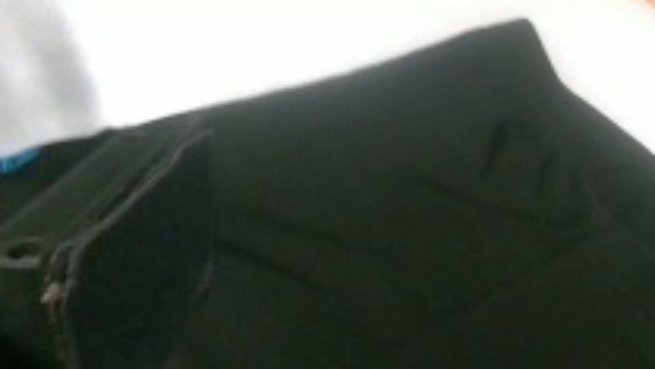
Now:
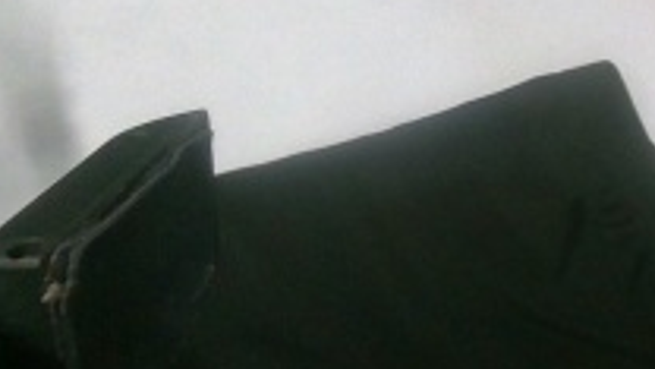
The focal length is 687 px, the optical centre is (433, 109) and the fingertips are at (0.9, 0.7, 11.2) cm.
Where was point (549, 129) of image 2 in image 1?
[477, 72]
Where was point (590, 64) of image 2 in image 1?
[511, 22]
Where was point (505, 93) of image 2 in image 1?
[442, 44]
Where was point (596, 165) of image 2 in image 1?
[515, 96]
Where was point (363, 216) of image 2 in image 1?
[331, 133]
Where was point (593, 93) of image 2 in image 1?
[513, 43]
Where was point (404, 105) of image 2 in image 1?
[363, 54]
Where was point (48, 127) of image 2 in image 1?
[57, 76]
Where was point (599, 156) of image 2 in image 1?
[519, 92]
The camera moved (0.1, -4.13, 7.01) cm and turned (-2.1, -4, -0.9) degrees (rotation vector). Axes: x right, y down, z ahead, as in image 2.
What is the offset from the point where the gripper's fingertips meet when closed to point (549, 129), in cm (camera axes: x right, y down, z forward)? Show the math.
Match in image 1: (477, 72)
Lens distortion: small
Without the rotation = (477, 72) rotated by (2.1, 4, 0.9) degrees = (526, 47)
Parallax in y = 47 − 129 = -82 px
Pixels from centre = 47 − 109 = -62 px
Depth = (focal length × move down − pixels from centre × move ahead) ÷ parallax = (687 × (-4.13) − (-62) × 7.01) ÷ (-82) = (-2837.31 − (-434.62)) ÷ (-82) = -2402.69 ÷ (-82) = 29.3 cm
Right of the camera = (x − centre x) × depth ÷ focal length = (549 − 433) × 29.3 ÷ 687 = 4.9 cm
Down from the camera = (y − centre y) × depth ÷ focal length = (129 − 109) × 29.3 ÷ 687 = 0.9 cm
Offset = (right, down, depth) − fingertips = (4.9, 0.9, 29.3) − (0.9, 0.7, 11.2) = (4.0, 0.2, 18.1) cm
Between the fingers? no
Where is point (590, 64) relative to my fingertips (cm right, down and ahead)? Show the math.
Match in image 1: (511, 22)
Lens distortion: small
Without the rotation = (511, 22) rotated by (2.1, 4, 0.9) degrees = (562, -3)
Parallax in y = -3 − 64 = -67 px
Pixels from centre = -3 − 109 = -112 px
Depth = (focal length × move down − pixels from centre × move ahead) ÷ parallax = (687 × (-4.13) − (-112) × 7.01) ÷ (-67) = (-2837.31 − (-785.12)) ÷ (-67) = -2052.19 ÷ (-67) = 30.6 cm
Right of the camera = (x − centre x) × depth ÷ focal length = (590 − 433) × 30.6 ÷ 687 = 7.0 cm
Down from the camera = (y − centre y) × depth ÷ focal length = (64 − 109) × 30.6 ÷ 687 = -2.0 cm
Offset = (right, down, depth) − fingertips = (7.0, -2.0, 30.6) − (0.9, 0.7, 11.2) = (6.1, -2.7, 19.4) cm
Between the fingers? no
